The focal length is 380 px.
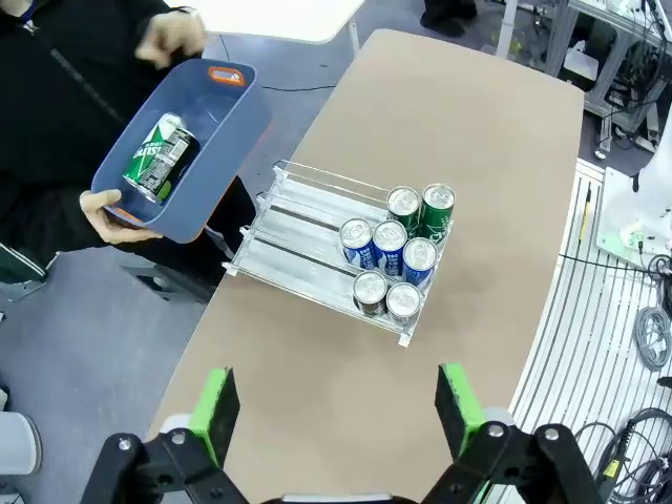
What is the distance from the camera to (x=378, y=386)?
62.7 cm

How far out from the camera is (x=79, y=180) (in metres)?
0.55

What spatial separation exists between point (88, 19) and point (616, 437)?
130.2 cm

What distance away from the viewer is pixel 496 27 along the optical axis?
2.02 meters

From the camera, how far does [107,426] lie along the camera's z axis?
60.59 inches

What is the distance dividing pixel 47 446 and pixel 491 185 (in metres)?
2.52

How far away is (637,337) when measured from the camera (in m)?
0.67

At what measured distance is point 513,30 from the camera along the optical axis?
2000 mm

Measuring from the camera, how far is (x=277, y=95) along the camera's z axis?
6.879 feet

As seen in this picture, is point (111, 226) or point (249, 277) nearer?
point (111, 226)

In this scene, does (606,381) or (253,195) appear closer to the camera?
(606,381)

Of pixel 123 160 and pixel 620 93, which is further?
pixel 620 93

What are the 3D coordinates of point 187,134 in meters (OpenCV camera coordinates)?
(-0.229, -0.182, 0.525)

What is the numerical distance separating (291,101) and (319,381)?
5.970ft

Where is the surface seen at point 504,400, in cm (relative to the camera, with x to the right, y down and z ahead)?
(29.1, 25.6, 58.2)

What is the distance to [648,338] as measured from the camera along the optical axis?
661 millimetres

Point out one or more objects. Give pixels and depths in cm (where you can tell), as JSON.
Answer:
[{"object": "dispenser", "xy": [295, 225], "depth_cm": 75.0}, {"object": "bin", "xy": [215, 126]}]

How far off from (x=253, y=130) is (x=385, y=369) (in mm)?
452
